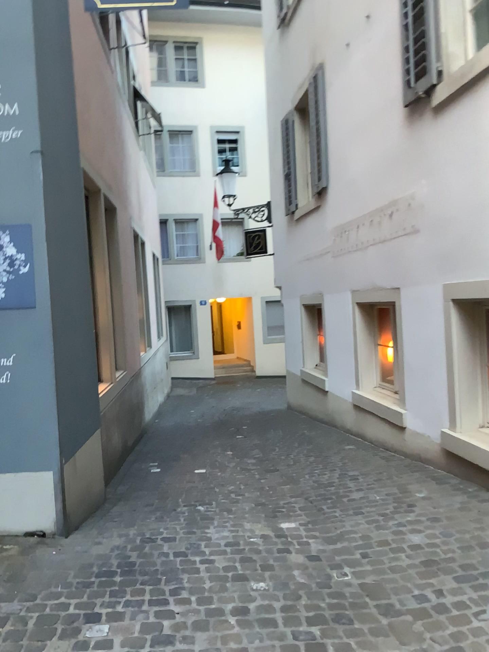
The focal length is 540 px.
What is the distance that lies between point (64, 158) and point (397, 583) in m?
3.28

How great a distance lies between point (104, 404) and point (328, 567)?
2567 millimetres

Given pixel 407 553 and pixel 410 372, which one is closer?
pixel 407 553

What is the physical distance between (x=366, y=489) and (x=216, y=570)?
1.70m

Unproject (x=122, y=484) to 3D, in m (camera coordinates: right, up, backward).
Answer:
(-1.02, -1.39, -4.56)

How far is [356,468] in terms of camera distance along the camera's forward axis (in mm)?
4730

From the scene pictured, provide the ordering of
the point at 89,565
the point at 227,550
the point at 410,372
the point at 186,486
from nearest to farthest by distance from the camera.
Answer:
the point at 89,565, the point at 227,550, the point at 186,486, the point at 410,372

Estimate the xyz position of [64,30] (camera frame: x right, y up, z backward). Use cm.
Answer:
(-129, 206, -387)

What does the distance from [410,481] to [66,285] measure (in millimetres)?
2908

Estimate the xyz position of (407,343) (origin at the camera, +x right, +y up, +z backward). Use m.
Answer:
(1.51, -0.23, -4.96)

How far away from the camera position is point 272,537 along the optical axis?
322 cm

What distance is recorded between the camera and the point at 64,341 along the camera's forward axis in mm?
3430

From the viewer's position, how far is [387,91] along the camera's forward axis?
16.3 feet

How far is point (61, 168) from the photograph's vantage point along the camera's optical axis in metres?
3.64

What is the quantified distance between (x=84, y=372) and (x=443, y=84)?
3352 millimetres

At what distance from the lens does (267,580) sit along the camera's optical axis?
2.66 meters

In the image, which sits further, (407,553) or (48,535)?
(48,535)

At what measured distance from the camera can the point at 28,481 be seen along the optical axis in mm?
3232

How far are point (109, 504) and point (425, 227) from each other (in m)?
3.31

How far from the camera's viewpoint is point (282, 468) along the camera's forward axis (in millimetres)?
4953

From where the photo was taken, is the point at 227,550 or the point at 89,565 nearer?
the point at 89,565

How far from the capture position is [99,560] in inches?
114

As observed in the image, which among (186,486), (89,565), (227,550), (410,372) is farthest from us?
(410,372)
